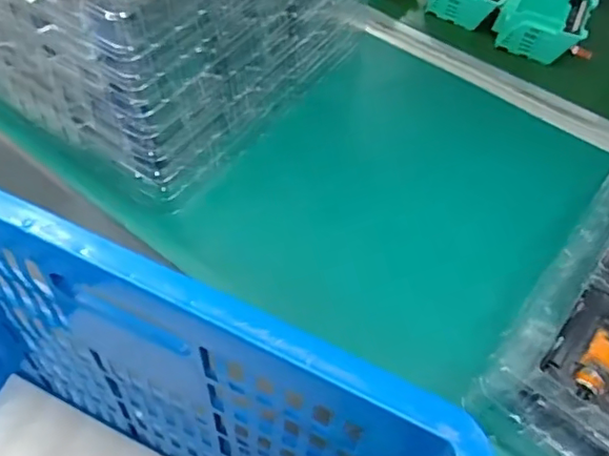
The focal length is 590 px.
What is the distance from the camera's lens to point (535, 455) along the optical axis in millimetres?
348

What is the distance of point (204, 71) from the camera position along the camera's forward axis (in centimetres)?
39.4

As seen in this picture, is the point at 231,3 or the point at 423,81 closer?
the point at 231,3

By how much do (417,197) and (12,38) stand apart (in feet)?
1.115

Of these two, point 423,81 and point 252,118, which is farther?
point 423,81

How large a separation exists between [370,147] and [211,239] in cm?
17.0

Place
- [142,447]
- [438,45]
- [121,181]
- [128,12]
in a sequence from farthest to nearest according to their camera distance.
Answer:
[142,447] > [438,45] > [121,181] > [128,12]

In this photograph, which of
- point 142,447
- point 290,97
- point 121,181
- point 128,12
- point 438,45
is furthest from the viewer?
point 142,447

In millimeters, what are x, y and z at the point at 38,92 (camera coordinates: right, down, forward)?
(-197, -100, 435)

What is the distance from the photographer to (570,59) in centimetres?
59.5

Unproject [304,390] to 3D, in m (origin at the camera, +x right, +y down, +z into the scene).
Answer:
(0.000, 0.093, 0.343)

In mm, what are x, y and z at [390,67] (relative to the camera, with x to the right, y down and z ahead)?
(80, -150, 546)

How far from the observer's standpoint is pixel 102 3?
1.125 feet

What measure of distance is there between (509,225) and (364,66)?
19.9 cm

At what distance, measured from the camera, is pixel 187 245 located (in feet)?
1.510

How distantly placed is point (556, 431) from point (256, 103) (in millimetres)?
311

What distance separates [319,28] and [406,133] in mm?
121

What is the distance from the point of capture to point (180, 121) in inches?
15.94

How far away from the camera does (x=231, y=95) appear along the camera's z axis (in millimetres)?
441

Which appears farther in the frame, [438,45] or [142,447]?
[142,447]

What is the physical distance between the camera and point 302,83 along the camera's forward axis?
51.9 cm

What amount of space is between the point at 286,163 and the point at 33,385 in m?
0.414

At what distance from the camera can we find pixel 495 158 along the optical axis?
1.619 feet
